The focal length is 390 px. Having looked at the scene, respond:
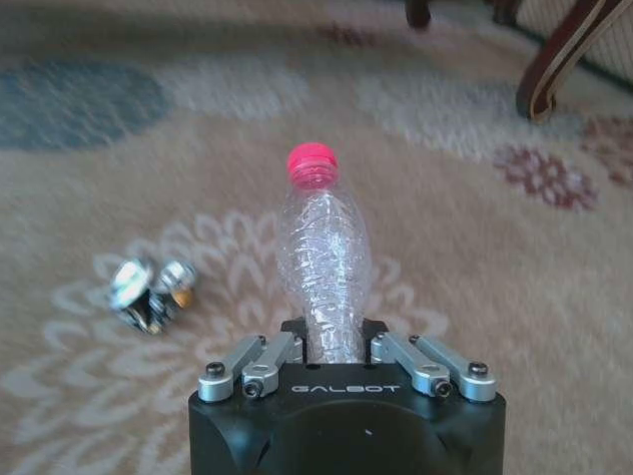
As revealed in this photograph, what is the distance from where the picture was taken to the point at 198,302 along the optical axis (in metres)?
0.460

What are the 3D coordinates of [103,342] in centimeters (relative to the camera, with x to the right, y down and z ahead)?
(-22.3, 11.0, 40.7)

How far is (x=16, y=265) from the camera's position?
0.461m

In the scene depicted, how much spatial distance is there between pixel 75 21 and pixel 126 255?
95.3 centimetres

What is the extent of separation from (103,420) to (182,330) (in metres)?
0.112

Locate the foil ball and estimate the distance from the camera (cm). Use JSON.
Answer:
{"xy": [144, 292], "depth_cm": 43.1}

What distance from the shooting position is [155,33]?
109.9 centimetres

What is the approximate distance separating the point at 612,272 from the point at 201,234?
627mm

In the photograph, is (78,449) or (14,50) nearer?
(78,449)

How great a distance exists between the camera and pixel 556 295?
0.554 metres

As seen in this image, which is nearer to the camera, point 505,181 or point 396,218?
point 396,218

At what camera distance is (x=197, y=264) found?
19.90 inches

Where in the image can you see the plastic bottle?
[325,252]

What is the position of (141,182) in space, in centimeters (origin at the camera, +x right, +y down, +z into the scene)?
(-27.3, -8.5, 60.9)

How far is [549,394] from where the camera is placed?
434 millimetres

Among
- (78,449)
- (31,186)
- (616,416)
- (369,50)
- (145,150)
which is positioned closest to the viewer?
(78,449)

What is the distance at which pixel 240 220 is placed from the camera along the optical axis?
22.81 inches

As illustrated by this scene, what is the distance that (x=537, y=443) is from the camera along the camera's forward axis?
390mm

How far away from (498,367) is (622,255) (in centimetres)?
37.7
